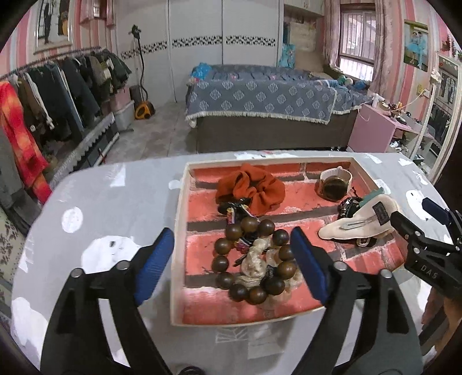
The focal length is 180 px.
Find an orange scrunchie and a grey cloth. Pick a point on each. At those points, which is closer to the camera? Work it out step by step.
Orange scrunchie: pixel (252, 183), depth ≈ 26.6 cm
Grey cloth: pixel (231, 90), depth ≈ 122.6 cm
Depths: 26.6 < 122.6
Closer: orange scrunchie
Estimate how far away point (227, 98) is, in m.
1.260
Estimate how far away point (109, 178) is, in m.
0.311
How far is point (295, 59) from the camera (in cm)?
267.8
